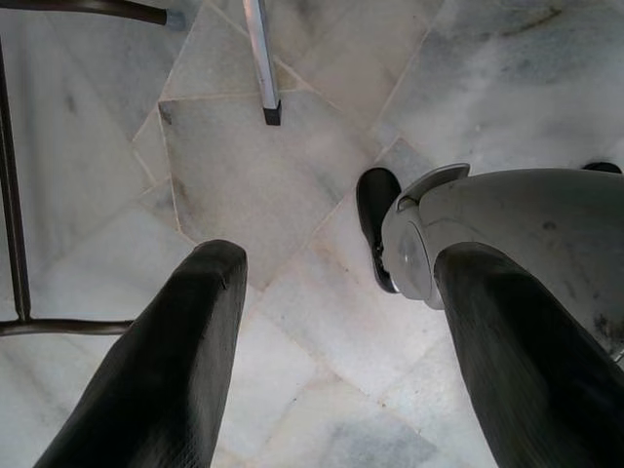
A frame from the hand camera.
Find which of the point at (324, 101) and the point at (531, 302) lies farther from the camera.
the point at (324, 101)
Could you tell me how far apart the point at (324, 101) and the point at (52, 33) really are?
43.5 cm
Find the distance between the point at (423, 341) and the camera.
63.6 cm
